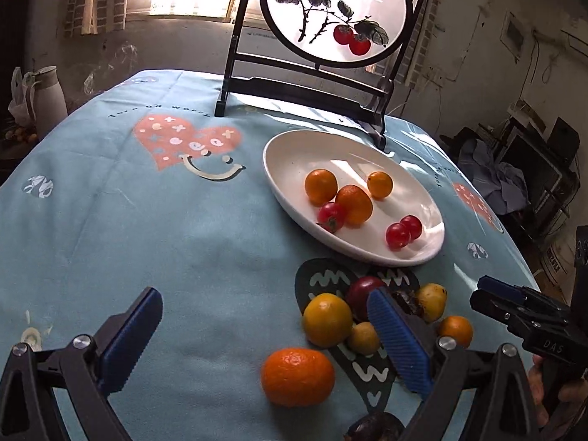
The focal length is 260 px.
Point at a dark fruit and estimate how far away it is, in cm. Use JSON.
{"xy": [362, 287], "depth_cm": 19.1}
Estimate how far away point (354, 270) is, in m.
0.239
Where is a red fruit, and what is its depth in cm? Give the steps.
Position in the image: (331, 213)
Endpoints: (319, 208), (343, 224)
Size in the image = sqrt((343 - 319)^2 + (224 - 208)^2) = 29 px
Real size ≈ 2.9 cm
Distance from the camera = focal length * real size / size in the image = 260 * 2.9 / 29 = 26.0 cm
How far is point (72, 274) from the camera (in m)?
0.161
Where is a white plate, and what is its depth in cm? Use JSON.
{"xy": [292, 153], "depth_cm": 35.1}
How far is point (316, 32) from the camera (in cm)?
40.0
